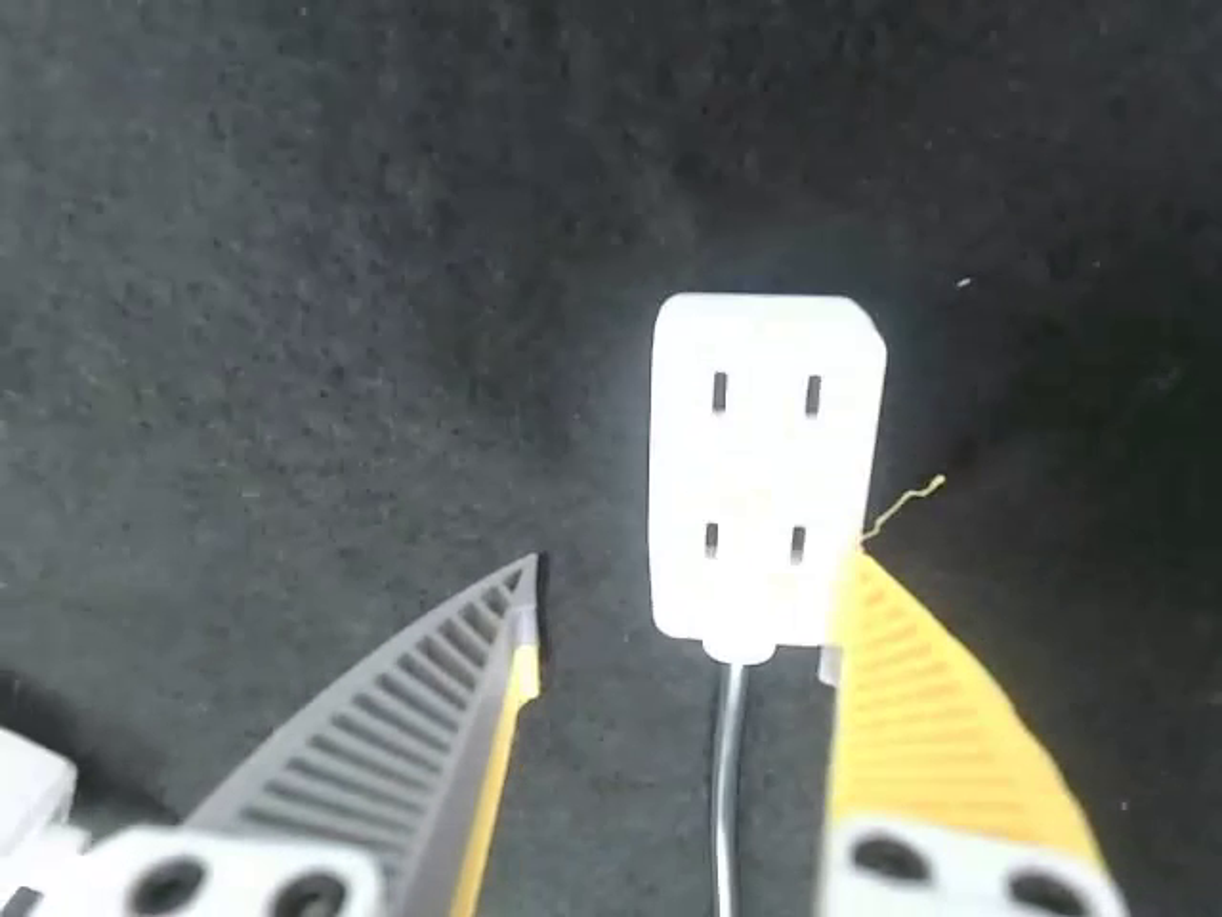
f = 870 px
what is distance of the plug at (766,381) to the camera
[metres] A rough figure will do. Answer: 0.11 metres
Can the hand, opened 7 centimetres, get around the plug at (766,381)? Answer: yes
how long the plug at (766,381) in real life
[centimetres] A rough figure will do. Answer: 5 centimetres
